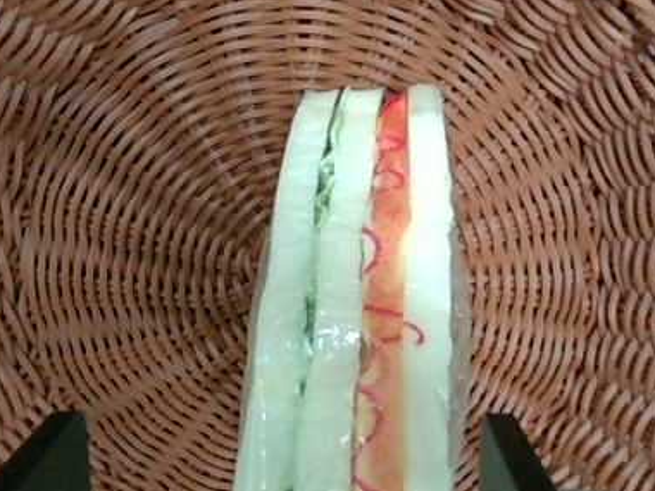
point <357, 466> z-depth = 15.0 cm
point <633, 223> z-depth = 22.9 cm
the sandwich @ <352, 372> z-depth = 16.1 cm
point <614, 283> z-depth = 24.2 cm
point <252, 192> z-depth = 23.9 cm
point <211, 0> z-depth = 22.7 cm
